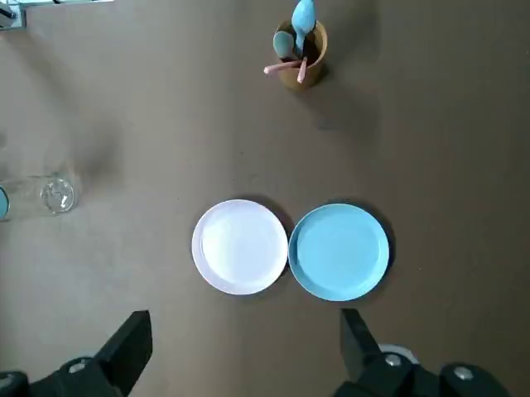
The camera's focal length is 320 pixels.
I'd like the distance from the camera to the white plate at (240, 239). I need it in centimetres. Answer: 61.9
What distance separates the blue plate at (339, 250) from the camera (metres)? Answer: 0.601
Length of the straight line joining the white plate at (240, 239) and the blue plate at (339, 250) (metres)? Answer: 0.189
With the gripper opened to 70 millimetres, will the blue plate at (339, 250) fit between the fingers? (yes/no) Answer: No
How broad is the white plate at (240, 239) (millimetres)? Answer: 183
